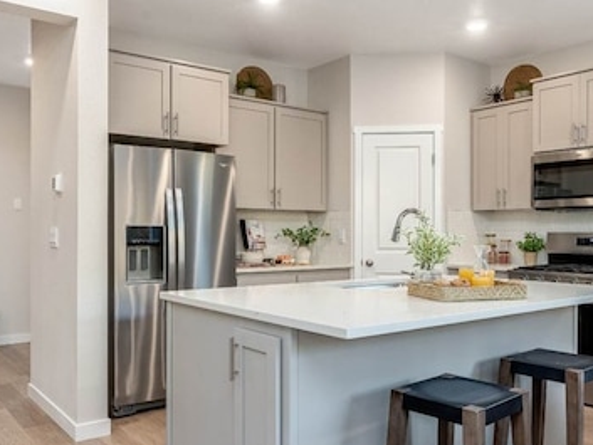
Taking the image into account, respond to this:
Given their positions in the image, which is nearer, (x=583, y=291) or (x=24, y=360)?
(x=583, y=291)

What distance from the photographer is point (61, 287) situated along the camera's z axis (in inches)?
139

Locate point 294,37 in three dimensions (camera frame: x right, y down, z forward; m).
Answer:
(-0.01, -1.47, 4.68)

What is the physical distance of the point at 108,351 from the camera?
11.6ft

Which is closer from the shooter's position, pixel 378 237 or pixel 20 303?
pixel 378 237

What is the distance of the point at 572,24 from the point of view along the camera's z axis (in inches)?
167

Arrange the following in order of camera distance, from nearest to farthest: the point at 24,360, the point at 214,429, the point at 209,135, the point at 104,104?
the point at 214,429
the point at 104,104
the point at 209,135
the point at 24,360

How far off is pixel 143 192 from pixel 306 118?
1.98 metres

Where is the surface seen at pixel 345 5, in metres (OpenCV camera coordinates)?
(0.33, -1.48, 4.00)

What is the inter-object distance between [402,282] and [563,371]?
1081mm

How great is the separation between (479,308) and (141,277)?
92.0 inches

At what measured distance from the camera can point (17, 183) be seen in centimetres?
607

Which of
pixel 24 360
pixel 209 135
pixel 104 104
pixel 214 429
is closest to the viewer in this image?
pixel 214 429

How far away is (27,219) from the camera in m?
6.13

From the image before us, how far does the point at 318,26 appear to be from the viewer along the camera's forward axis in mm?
4401

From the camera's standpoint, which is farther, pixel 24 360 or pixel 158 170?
pixel 24 360

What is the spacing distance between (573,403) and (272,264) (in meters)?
3.12

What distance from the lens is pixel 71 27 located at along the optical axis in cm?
338

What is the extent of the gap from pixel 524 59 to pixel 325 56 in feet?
5.71

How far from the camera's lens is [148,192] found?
3.71 m

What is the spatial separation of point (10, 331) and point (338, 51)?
429 cm

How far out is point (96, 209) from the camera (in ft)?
11.0

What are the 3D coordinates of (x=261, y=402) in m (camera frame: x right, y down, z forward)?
(-0.12, 0.61, 1.96)
